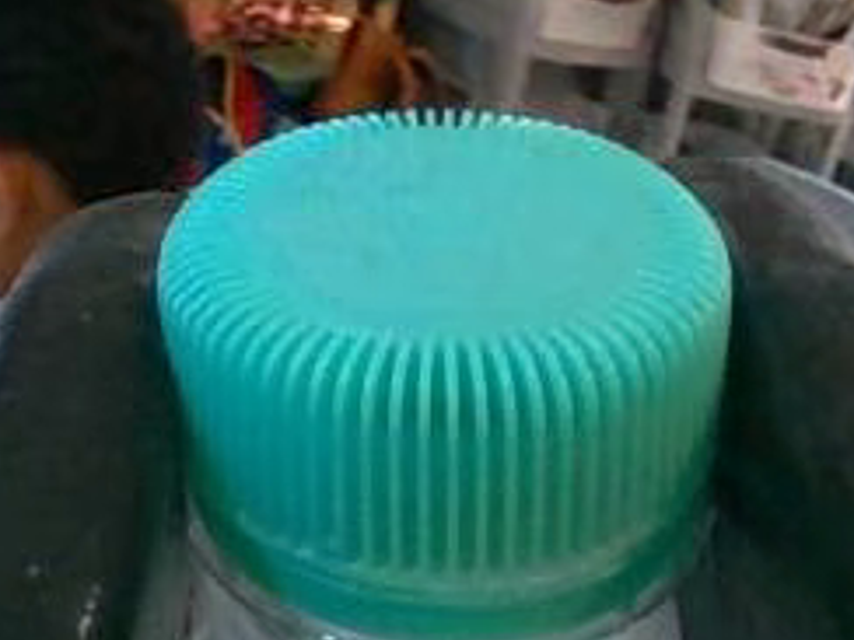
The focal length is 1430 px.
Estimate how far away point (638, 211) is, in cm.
7.8
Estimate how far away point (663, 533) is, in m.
0.070
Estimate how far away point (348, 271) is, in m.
0.073
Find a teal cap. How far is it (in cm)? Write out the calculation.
Location: (446, 323)
Edge pixels: (180, 386), (719, 386)
Apparent span = 719 − 180 = 539 px
Real span ≈ 2.7 cm
Depth = focal length × real span ÷ apparent span = 1430 × 2.7 ÷ 539 = 7.2 cm
